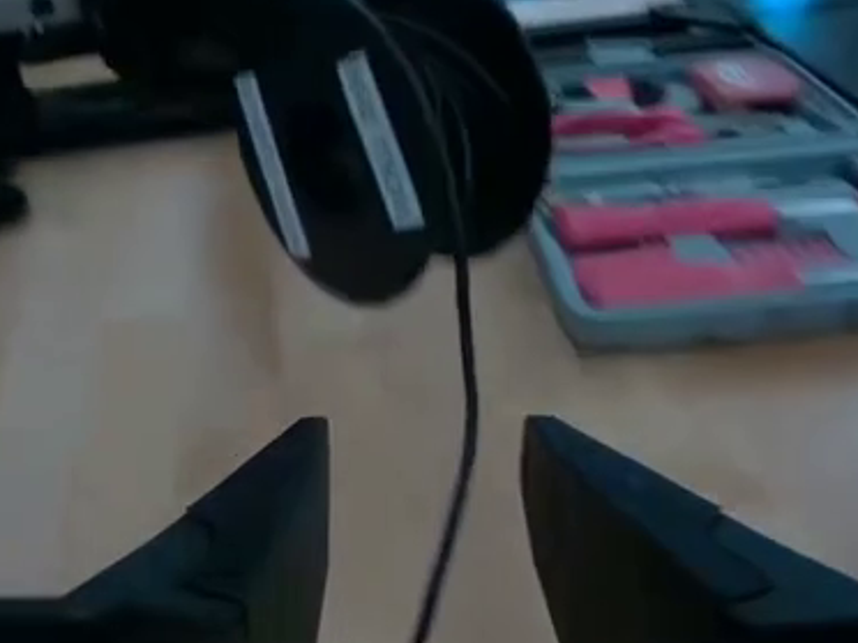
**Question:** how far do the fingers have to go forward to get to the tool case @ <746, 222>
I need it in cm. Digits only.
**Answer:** 26.0

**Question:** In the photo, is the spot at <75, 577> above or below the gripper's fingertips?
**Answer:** below

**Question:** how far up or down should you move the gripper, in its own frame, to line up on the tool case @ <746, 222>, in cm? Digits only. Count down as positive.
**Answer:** 2.7

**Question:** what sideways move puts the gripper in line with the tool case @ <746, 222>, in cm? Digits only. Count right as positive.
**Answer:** 17.8

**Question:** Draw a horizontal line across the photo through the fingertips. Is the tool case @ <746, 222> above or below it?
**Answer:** above

